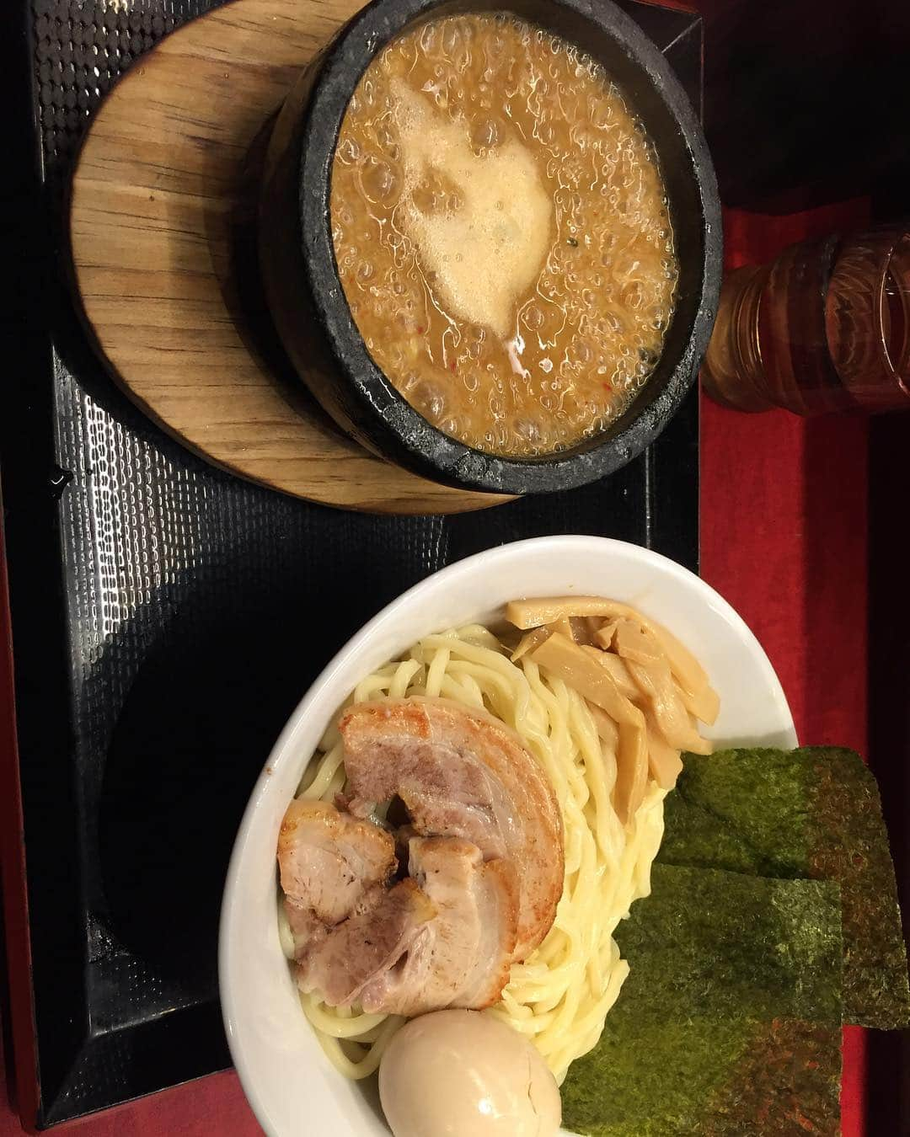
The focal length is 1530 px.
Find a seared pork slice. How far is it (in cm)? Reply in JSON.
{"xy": [462, 790], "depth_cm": 45.2}
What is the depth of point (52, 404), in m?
0.439
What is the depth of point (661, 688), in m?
0.486
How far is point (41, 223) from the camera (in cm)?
43.1
